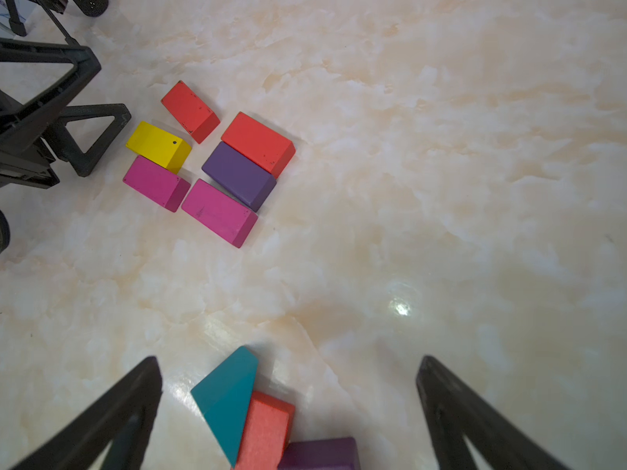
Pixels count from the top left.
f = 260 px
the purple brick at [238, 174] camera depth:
21 cm.
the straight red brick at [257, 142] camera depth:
21 cm.
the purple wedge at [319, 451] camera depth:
15 cm.
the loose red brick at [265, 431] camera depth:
16 cm.
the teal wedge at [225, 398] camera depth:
15 cm.
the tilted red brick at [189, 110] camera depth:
23 cm.
